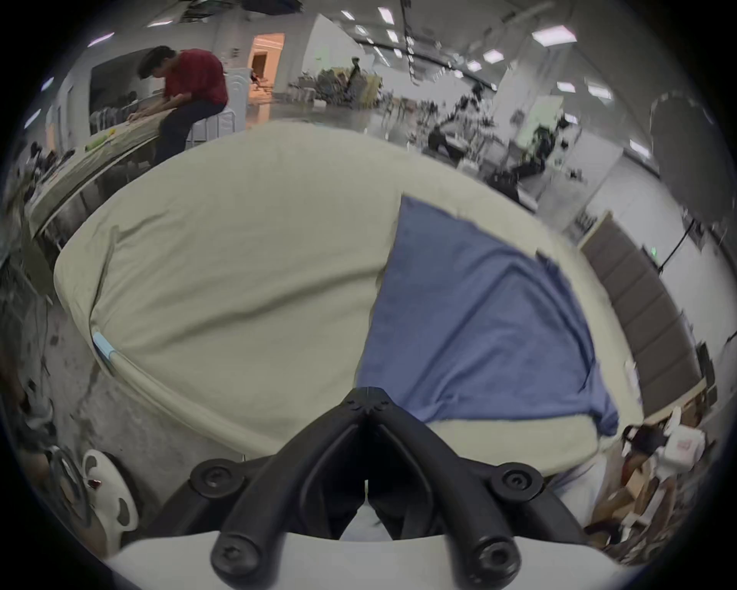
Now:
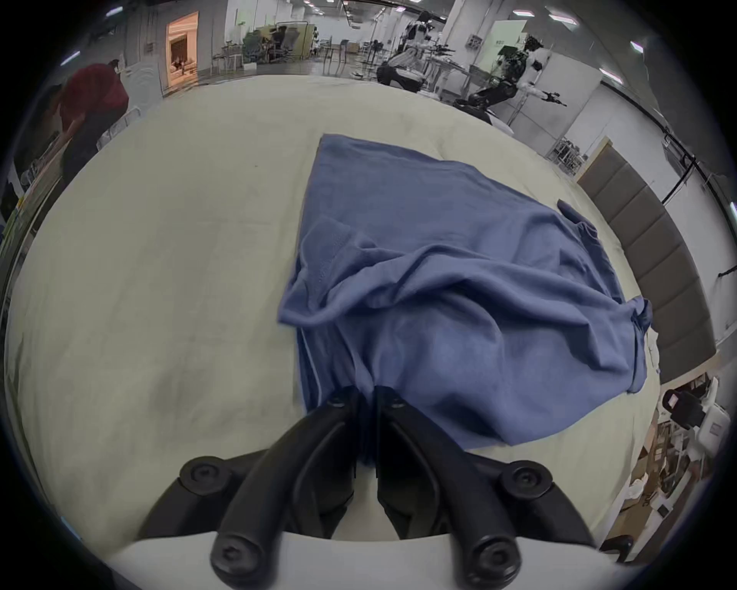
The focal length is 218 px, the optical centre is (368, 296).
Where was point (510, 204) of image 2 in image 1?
[490, 241]
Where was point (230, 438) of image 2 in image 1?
[378, 266]
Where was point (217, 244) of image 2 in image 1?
[370, 221]
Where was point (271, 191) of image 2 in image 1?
[386, 211]
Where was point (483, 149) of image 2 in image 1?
[488, 213]
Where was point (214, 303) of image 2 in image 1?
[373, 235]
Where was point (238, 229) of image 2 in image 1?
[377, 219]
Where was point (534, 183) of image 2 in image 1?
[520, 237]
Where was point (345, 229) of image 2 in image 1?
[414, 231]
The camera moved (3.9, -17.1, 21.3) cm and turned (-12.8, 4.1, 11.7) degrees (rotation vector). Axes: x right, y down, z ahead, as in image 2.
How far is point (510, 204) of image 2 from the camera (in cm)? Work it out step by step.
Same point in image 1: (490, 241)
Lens distortion: too large to triangulate
Estimated depth ≈ 22.7 cm
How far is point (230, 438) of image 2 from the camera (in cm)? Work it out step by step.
Same point in image 1: (378, 266)
Lens distortion: too large to triangulate
Estimated depth ≈ 7.2 cm
